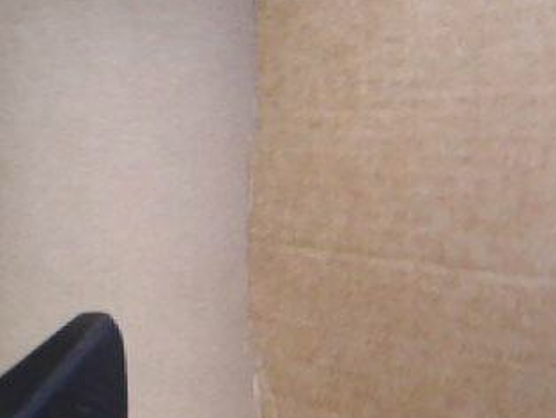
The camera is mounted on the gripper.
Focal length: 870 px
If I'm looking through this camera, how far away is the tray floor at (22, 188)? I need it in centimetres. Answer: Around 29.1 cm.
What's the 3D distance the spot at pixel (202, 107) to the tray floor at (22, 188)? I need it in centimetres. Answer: Around 6.5 cm.
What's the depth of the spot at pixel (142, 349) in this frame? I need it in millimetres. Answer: Around 289 mm.
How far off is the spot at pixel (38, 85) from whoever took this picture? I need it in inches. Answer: Around 11.4 in.
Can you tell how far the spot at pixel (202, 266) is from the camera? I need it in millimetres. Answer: Around 284 mm.
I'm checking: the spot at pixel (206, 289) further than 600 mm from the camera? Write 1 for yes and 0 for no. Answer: 0
